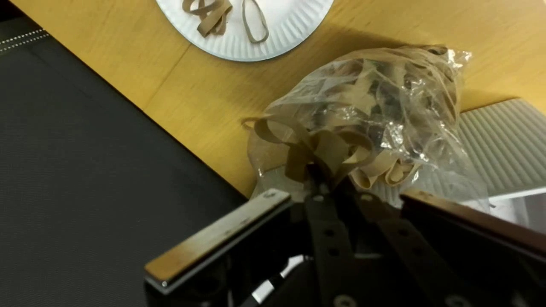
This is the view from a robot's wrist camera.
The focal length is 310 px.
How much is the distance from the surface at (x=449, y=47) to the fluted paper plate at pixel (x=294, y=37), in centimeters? 17.4
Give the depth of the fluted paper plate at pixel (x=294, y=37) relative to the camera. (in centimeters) 37.4
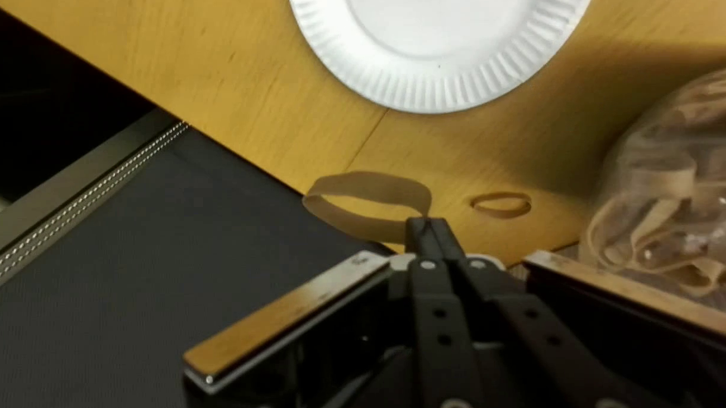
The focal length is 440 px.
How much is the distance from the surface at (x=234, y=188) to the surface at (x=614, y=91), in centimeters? 39.6
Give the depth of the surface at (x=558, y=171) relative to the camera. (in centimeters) 40.0
